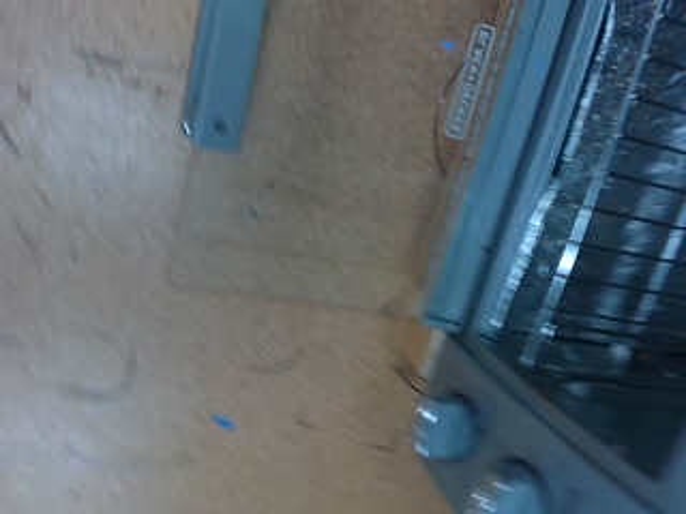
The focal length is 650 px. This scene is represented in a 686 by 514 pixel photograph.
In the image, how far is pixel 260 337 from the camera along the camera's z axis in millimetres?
446

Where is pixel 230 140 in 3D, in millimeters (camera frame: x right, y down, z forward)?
(-62, -57, 329)

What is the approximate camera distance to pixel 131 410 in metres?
0.439

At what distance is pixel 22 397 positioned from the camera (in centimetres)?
41.5

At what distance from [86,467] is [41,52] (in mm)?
269

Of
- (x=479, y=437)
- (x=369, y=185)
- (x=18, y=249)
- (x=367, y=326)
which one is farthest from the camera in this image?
(x=367, y=326)

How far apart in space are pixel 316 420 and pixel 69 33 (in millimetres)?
301

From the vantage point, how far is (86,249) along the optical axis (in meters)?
0.394

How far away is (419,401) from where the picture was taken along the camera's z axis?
0.501 m

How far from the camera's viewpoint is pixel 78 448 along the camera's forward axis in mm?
438

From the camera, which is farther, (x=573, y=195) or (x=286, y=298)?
(x=286, y=298)

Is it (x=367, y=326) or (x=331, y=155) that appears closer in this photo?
(x=331, y=155)

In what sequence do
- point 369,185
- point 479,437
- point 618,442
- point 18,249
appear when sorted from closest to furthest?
point 618,442 → point 479,437 → point 18,249 → point 369,185

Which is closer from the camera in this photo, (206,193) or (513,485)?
(513,485)

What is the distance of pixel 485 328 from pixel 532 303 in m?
0.031

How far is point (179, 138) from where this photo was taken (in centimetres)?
38.6

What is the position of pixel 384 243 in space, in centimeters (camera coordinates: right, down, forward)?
(2.2, -0.8, 44.6)

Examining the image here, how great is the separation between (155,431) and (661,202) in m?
0.362

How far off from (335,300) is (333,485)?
157 mm

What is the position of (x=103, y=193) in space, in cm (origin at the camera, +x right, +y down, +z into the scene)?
(-14.6, -3.5, 38.6)

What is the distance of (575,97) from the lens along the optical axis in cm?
35.0

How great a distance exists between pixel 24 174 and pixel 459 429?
0.280m

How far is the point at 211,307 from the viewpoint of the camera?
0.429m
